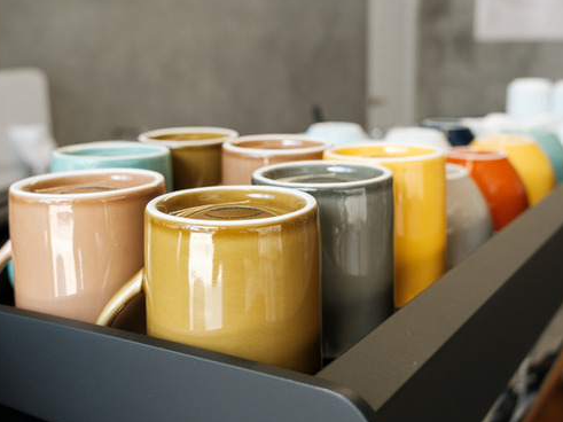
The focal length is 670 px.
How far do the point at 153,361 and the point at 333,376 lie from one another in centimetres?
11

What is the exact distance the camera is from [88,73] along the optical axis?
334cm

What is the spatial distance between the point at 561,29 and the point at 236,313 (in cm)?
599

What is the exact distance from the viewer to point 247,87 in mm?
4397

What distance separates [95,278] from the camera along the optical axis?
0.48 meters

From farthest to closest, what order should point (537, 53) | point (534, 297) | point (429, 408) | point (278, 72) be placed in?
1. point (537, 53)
2. point (278, 72)
3. point (534, 297)
4. point (429, 408)

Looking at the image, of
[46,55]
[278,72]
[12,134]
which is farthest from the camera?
[278,72]

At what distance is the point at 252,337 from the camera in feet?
1.33

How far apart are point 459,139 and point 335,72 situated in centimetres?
439

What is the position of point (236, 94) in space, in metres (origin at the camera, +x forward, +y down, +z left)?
(4.31, -0.75, 0.29)

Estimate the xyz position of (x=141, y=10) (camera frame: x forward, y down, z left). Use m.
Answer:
(3.58, -1.07, 0.75)

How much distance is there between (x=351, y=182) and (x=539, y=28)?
5.89m

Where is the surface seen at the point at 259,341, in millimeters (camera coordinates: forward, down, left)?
(409, 80, 13)

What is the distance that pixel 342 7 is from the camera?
5279 millimetres

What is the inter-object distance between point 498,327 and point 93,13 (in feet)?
10.5

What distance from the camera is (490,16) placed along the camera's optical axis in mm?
5944

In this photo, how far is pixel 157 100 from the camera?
3733 millimetres

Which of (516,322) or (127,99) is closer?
(516,322)

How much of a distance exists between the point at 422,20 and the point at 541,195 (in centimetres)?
574

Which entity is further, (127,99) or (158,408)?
(127,99)

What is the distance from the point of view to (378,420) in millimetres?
332

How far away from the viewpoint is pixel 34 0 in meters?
3.04
